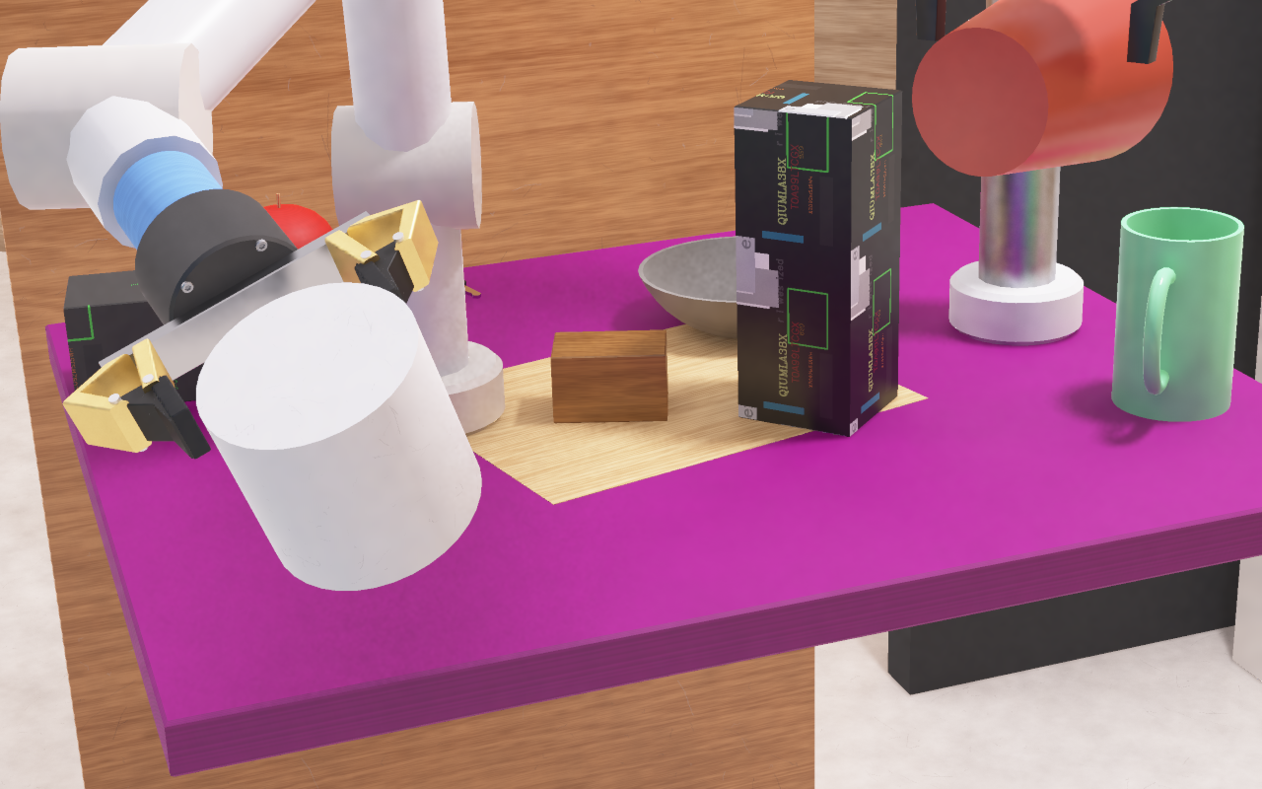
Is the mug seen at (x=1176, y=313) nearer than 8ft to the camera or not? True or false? True.
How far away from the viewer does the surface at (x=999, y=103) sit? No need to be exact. About 3ft.
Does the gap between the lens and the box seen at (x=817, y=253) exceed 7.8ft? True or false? False.
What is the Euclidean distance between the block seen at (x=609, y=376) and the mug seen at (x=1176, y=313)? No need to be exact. About 1ft.
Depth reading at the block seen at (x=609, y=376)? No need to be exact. About 4ft.
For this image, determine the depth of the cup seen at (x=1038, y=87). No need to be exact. About 3ft.
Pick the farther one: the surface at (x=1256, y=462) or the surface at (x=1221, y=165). The surface at (x=1221, y=165).
